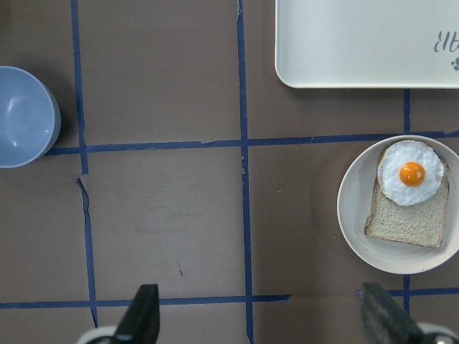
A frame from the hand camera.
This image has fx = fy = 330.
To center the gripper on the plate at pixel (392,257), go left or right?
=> right
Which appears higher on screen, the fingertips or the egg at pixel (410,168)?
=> the egg at pixel (410,168)
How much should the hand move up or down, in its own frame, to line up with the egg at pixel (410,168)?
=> up by 3.3 cm
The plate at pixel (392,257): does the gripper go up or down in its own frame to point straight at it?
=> down
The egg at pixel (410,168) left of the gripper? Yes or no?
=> no
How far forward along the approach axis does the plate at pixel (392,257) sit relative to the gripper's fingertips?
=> about 32.2 cm
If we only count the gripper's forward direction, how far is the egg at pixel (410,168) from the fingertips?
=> about 30.3 cm
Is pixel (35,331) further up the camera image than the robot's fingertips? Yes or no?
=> no
